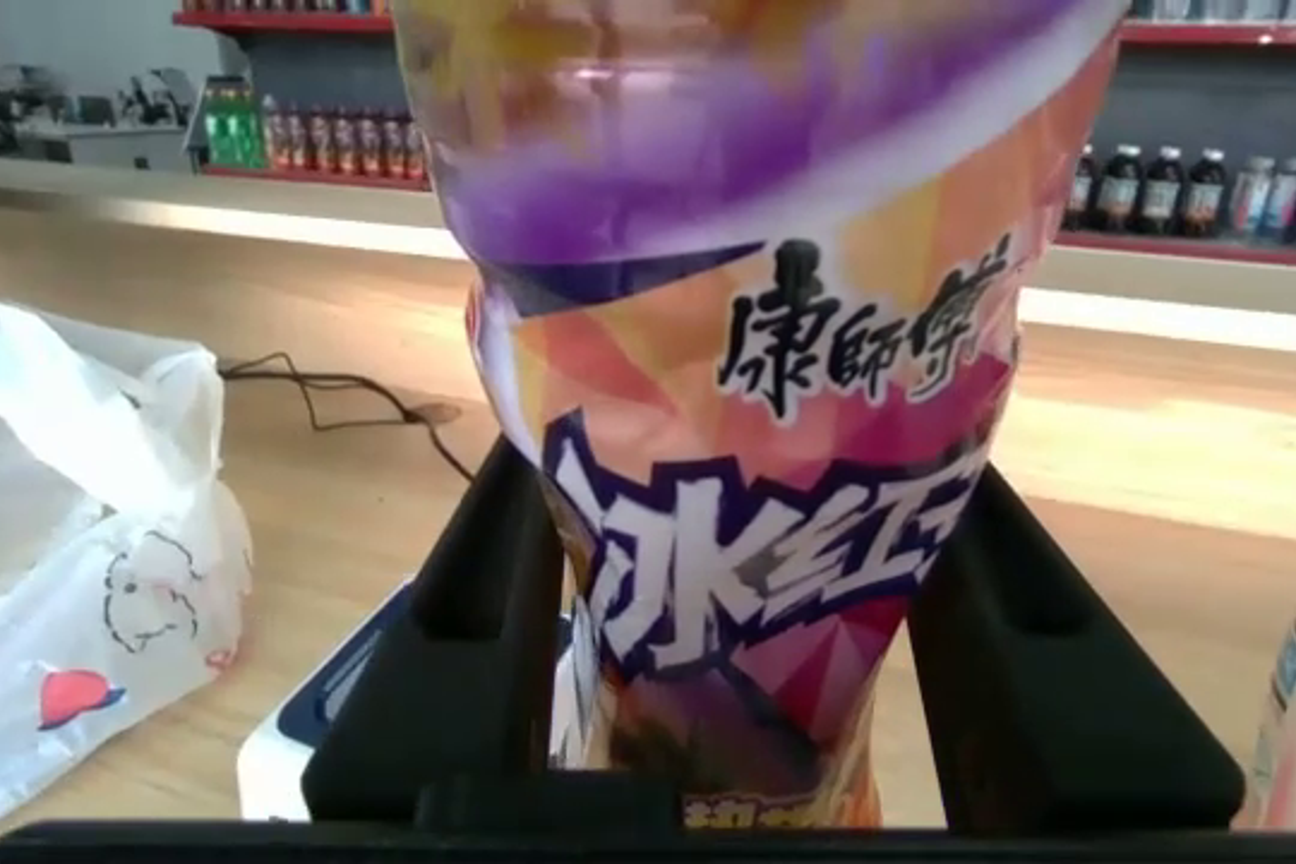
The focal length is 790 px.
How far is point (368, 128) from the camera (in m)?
1.958
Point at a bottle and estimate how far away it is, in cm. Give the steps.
Position in the image: (1208, 176)
Endpoints: (1195, 237), (1210, 149)
Size in the image = sqrt((1210 - 1195)**2 + (237 - 149)**2) = 89 px
Physical size ~ 16.8 cm
Depth = focal length * physical size / size in the image = 790 * 16.8 / 89 = 149.1 cm
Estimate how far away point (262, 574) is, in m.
0.438
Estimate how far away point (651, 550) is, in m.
0.078
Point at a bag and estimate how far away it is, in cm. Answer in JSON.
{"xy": [82, 670], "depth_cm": 31.2}
